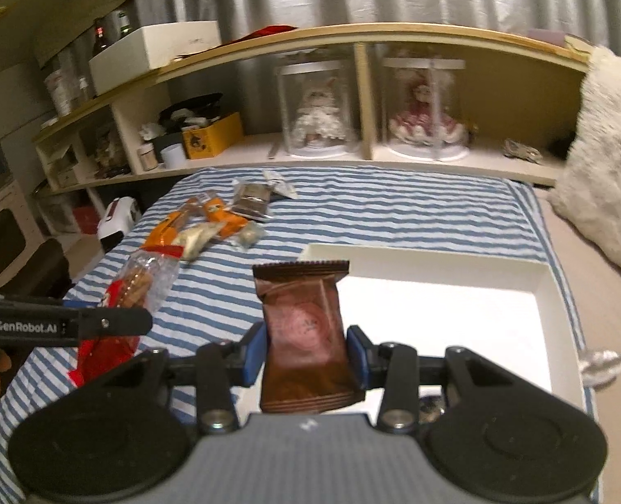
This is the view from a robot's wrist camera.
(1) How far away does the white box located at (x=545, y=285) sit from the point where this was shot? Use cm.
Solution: Roughly 29.8 cm.
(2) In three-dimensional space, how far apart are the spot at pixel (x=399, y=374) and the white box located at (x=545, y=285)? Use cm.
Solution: About 35.2 cm apart.
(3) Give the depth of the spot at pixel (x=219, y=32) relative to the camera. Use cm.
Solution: Roughly 77.0 cm.
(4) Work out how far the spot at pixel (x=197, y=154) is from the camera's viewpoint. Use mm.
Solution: It's about 802 mm away.
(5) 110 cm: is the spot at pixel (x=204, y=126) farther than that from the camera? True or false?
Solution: false
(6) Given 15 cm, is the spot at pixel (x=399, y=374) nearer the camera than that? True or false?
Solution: true
